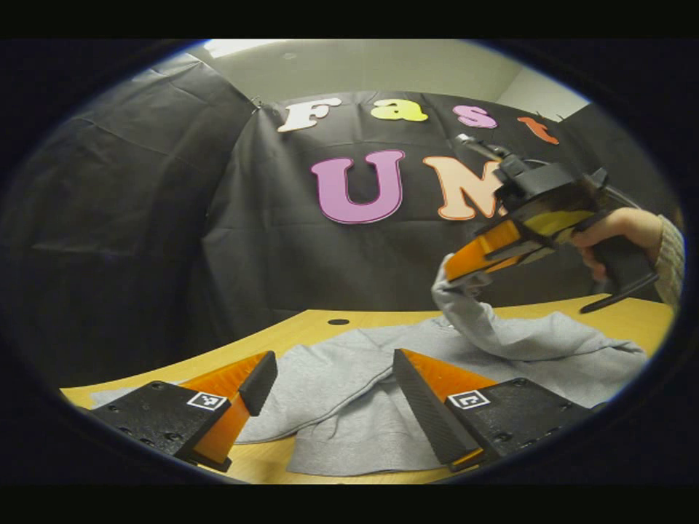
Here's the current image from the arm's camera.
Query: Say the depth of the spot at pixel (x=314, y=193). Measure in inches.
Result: 29 inches.
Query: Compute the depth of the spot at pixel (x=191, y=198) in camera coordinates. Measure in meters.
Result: 0.61 meters.
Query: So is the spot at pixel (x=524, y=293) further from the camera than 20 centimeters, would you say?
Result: Yes.
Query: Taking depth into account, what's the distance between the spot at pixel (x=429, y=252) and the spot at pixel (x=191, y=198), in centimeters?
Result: 79 centimeters.
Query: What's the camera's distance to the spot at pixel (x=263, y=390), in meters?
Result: 0.11 meters.
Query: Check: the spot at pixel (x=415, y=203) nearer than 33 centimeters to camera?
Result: No.
